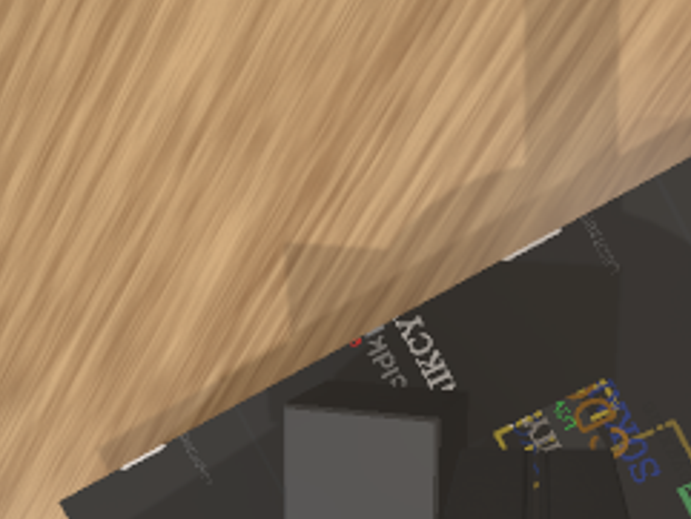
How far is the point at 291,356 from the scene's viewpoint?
213mm

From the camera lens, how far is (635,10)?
172mm

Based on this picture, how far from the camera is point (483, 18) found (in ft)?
0.610

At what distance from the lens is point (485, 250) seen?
19.0 cm

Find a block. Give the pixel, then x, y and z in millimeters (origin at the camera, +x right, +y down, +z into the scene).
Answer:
(365,494), at (4, 45, 158)

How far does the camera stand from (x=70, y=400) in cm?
24.0

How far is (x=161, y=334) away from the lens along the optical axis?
0.227 meters

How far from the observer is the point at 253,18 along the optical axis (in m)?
0.208
